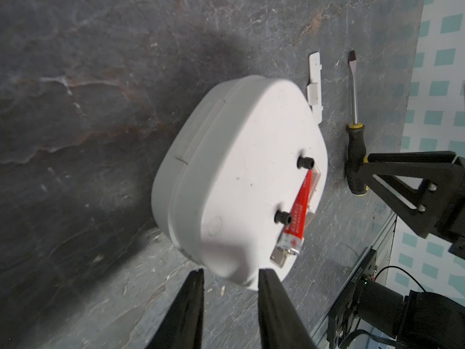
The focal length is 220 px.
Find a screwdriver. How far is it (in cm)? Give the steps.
Location: (357, 151)
Endpoints: (350, 51), (357, 195)
Size in the image = √((357 − 350)² + (195 − 51)²) = 144 px
Actual size ≈ 15.5 cm
Distance from the camera = focal length × actual size / size in the image = 220 × 15.5 / 144 = 23.7 cm
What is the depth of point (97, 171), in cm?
8.6
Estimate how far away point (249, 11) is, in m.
0.126
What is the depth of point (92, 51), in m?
0.079
